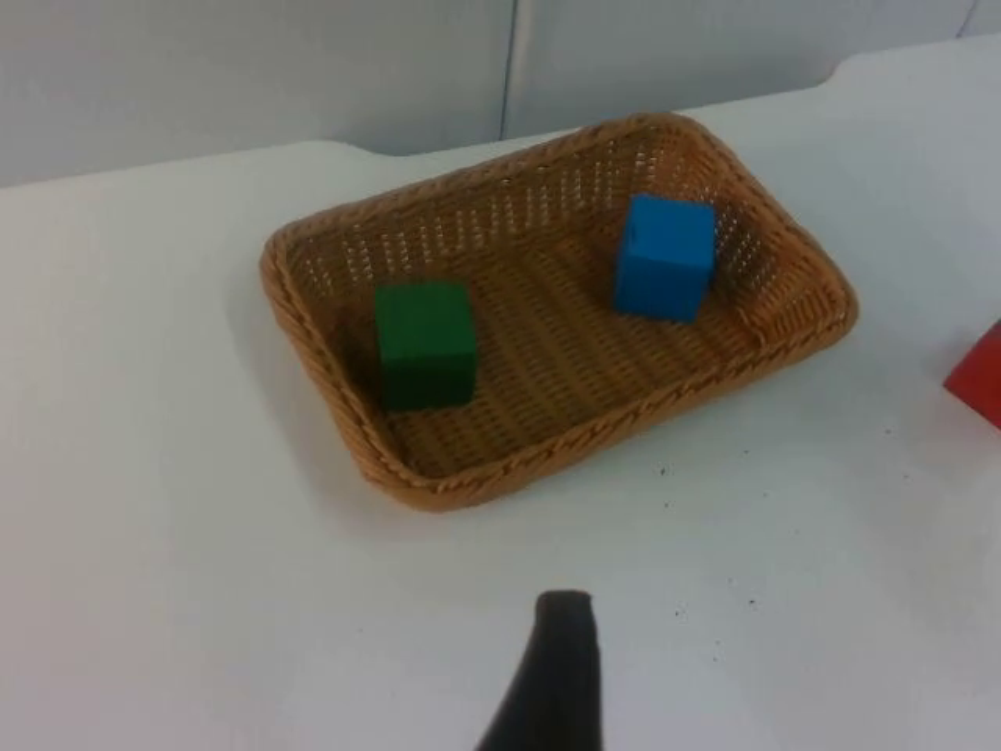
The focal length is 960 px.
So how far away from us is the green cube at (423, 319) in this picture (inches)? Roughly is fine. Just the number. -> 19
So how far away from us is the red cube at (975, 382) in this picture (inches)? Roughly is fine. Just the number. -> 22
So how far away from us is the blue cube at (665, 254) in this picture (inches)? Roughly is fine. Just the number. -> 21
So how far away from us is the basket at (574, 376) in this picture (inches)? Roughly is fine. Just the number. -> 22
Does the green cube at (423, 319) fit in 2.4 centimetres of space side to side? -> no
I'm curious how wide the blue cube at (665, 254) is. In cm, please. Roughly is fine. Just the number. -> 5
